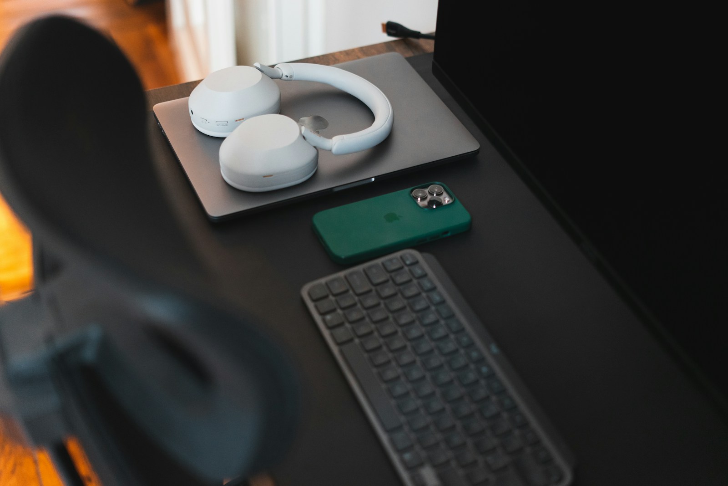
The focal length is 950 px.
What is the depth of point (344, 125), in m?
1.031
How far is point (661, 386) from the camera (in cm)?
83.0
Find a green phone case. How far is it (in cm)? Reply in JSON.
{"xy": [386, 224], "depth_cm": 93.1}
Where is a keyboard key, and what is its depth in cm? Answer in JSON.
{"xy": [371, 386], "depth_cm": 80.6}
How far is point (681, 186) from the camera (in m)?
0.736
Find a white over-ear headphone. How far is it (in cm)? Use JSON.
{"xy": [273, 132], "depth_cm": 94.9}
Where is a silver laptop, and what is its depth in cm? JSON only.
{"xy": [343, 116], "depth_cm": 104.5}
